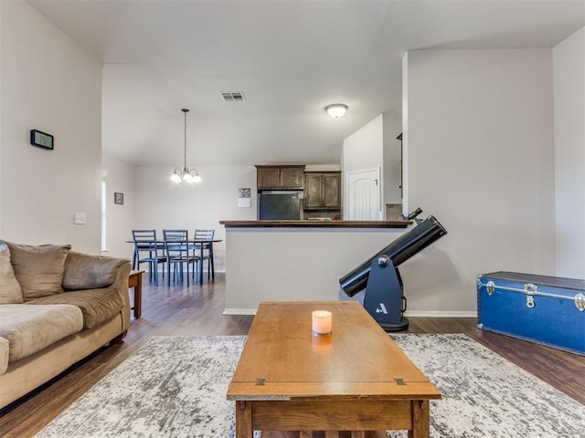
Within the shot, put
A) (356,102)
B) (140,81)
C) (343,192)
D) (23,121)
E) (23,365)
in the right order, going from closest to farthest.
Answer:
(23,365) < (23,121) < (140,81) < (356,102) < (343,192)

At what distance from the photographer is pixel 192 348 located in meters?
2.31

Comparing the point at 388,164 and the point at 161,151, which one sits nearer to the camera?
the point at 388,164

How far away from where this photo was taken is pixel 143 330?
274 cm

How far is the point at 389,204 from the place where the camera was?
4926 millimetres

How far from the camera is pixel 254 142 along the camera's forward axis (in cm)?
589

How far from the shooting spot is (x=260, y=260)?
3.28 metres

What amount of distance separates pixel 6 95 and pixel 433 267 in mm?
4204

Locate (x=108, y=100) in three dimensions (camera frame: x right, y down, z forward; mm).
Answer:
(-2659, -1709, 4176)

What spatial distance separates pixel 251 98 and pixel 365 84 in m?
1.65

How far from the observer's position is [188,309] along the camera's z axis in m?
3.41

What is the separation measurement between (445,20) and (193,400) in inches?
145

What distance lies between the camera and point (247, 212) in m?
6.57

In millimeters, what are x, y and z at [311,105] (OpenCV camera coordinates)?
(301, -1826, 4641)

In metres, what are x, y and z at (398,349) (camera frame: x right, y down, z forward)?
(0.46, 0.57, 1.26)

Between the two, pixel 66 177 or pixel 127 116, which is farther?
pixel 127 116

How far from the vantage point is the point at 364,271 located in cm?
285

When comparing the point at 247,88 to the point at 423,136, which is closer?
the point at 423,136

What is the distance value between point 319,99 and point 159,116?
276 cm

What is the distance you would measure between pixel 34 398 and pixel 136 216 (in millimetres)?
5442

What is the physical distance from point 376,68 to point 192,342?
11.8 ft

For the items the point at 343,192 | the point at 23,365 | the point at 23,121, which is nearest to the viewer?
the point at 23,365

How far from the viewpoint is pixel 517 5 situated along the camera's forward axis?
8.32 ft
